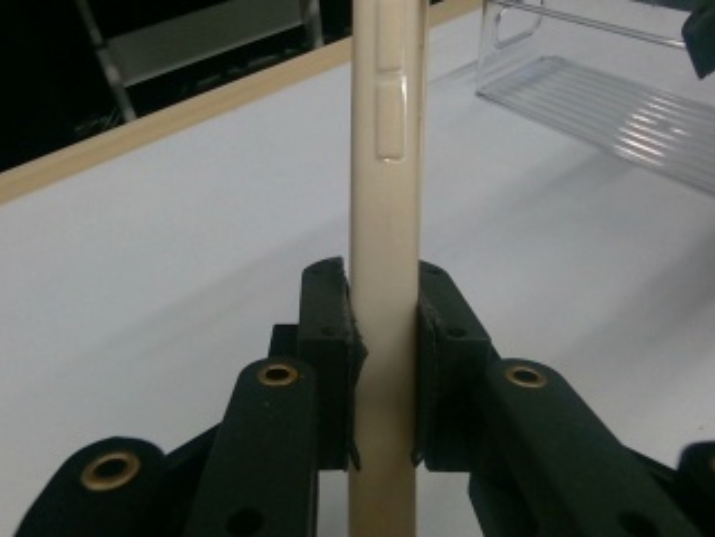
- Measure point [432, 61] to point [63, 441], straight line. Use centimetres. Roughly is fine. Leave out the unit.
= 40
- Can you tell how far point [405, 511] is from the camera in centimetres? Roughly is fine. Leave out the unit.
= 9
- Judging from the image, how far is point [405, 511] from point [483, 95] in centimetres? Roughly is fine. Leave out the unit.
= 36
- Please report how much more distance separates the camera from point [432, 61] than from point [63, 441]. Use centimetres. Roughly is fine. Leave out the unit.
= 23
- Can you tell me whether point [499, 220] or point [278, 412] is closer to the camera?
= point [278, 412]
